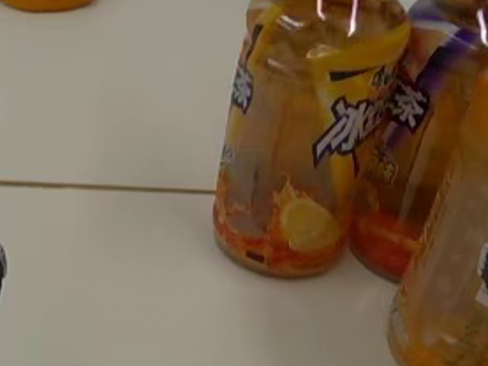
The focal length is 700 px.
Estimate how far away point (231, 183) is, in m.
0.287
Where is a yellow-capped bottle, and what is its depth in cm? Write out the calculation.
Location: (326, 27)
Edge pixels: (241, 58), (384, 101)
Size in the image = sqrt((384 - 241)^2 + (101 - 58)^2) = 149 px
True size: about 5.5 cm
Depth = focal length * true size / size in the image = 700 * 5.5 / 149 = 25.8 cm
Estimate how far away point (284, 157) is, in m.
0.265
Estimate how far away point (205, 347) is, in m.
0.267
